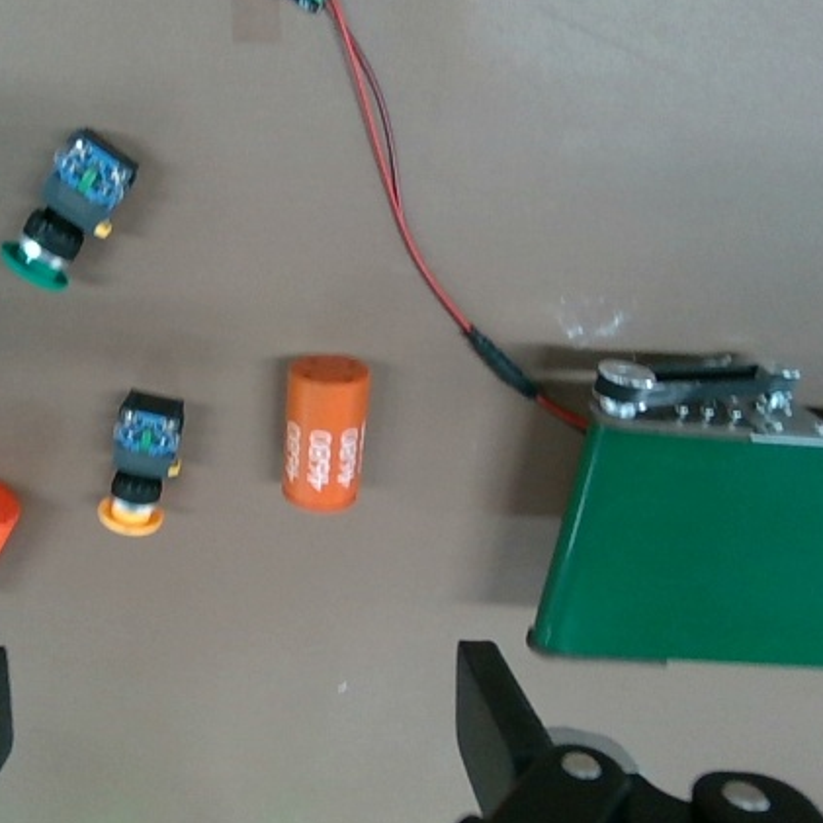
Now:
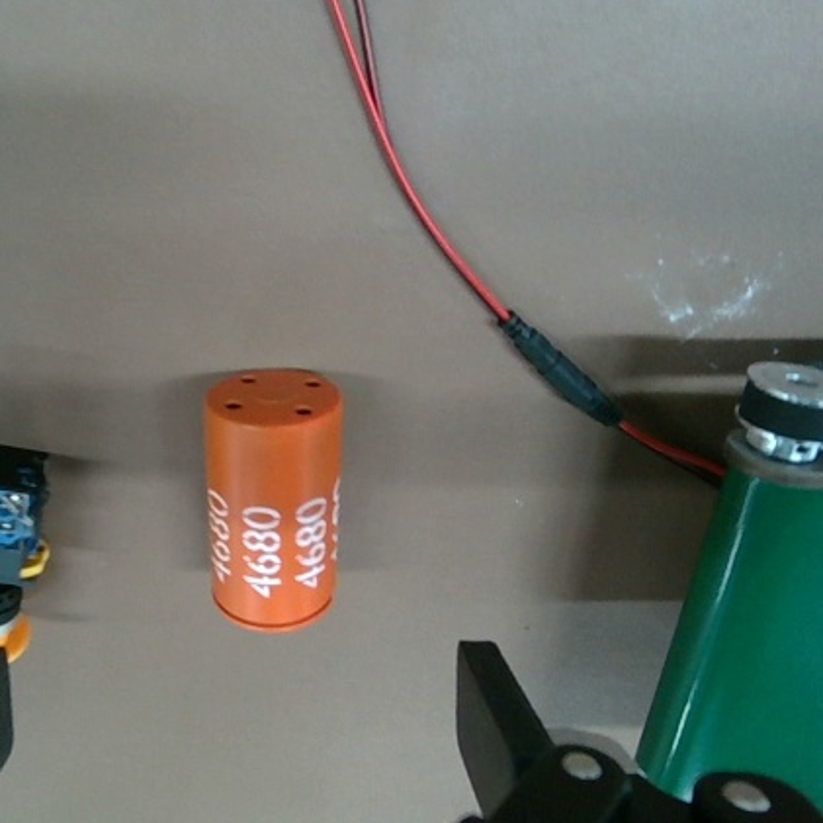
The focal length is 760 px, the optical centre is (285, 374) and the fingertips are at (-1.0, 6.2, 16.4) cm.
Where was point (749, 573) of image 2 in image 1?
[597, 485]
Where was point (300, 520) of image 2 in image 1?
[342, 442]
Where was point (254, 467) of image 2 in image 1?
[318, 408]
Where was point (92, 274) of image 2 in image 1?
[223, 292]
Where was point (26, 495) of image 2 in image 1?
[176, 422]
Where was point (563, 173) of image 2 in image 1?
[506, 246]
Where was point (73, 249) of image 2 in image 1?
[213, 277]
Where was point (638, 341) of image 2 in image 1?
[549, 348]
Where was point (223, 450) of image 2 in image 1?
[299, 398]
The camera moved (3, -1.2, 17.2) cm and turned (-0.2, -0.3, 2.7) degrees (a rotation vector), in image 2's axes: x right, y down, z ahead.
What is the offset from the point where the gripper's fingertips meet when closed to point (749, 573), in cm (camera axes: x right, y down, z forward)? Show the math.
Same point in image 1: (597, 485)
Lens distortion: small
With the camera's turn undone = (597, 485) rotated by (0.2, 0.3, -2.7) degrees = (606, 468)
Parallax in x = 606 - 749 = -143 px
Pixels from centre = 606 - 285 = 321 px
Depth = (focal length · move right - pixels from centre · move ahead) / parallax = (760 · 3 - 321 · 17.2) / (-143) = (2280 - 5521.2) / (-143) = -3241.2 / (-143) = 22.7 cm
Right of the camera ≈ 14.0 cm
Down from the camera ≈ 6.0 cm
Offset = (right, down, depth) - fingertips = (14.0, 6.0, 22.7) - (-1.0, 6.2, 16.4) = (15.0, -0.2, 6.3) cm
Between the fingers? no
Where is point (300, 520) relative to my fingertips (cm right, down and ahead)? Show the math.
Same point in image 1: (342, 442)
Lens distortion: small
With the camera's turn undone = (342, 442) rotated by (0.2, 0.3, -2.7) degrees = (349, 437)
Parallax in y = 437 - 520 = -83 px
Pixels from centre = 437 - 374 = 63 px
Depth = (focal length · move down - pixels from centre · move ahead) / parallax = (760 · (-1.2) - 63 · 17.2) / (-83) = (-912 - 1083.6) / (-83) = -1995.6 / (-83) = 24.0 cm
Right of the camera = (x - centre x) · depth / focal length = (300 - 285) · 24.0 / 760 = 0.5 cm
Down from the camera = (y - centre y) · depth / focal length = (520 - 374) · 24.0 / 760 = 4.6 cm
Offset = (right, down, depth) - fingertips = (0.5, 4.6, 24.0) - (-1.0, 6.2, 16.4) = (1.5, -1.6, 7.6) cm
Between the fingers? no
